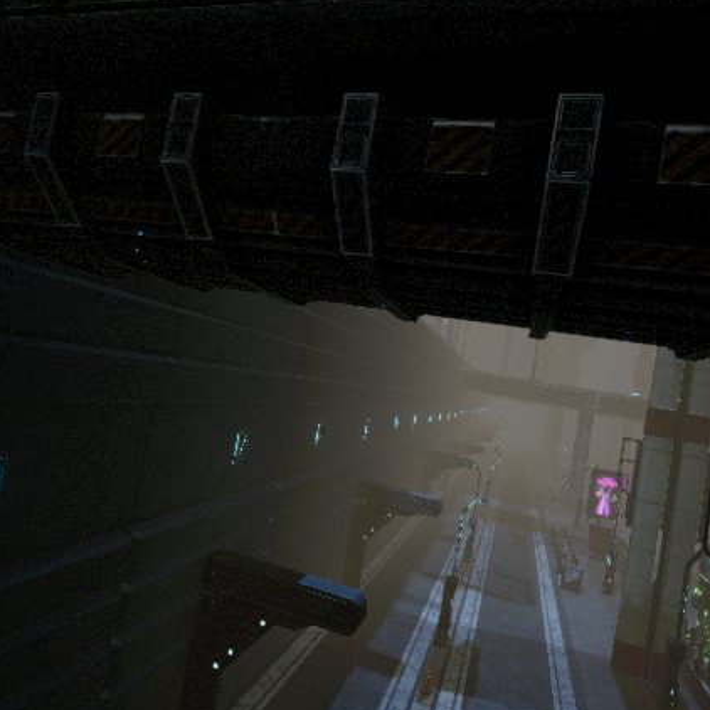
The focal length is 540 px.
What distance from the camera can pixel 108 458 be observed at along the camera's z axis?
8819 millimetres

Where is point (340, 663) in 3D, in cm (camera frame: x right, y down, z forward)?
(-50, 1012, 1796)

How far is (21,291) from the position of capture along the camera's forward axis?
21.5ft

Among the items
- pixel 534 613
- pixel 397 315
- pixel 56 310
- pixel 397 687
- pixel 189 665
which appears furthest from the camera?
pixel 534 613

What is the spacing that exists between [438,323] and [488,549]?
3523 centimetres

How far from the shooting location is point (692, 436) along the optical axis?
2089cm

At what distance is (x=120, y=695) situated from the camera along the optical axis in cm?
980

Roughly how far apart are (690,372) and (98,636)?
2134cm

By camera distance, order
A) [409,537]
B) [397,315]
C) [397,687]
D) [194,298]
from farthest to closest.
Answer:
[409,537] > [397,687] > [194,298] > [397,315]

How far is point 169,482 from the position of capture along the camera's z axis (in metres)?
10.5

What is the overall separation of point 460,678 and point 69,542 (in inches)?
589

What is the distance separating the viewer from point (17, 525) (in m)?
7.35

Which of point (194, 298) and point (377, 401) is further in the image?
point (377, 401)

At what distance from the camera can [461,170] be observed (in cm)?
336

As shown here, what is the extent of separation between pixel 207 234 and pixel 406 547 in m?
30.7

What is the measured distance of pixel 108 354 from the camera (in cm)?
816

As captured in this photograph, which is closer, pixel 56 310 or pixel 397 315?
pixel 397 315

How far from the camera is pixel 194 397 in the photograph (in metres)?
10.5

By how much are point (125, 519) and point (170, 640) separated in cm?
340

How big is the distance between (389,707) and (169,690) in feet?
23.9

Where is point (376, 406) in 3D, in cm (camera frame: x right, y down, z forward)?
(94, 234, 2514)

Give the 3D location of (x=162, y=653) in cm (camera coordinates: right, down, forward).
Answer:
(-395, 608, 1109)

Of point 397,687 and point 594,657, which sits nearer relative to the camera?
point 397,687
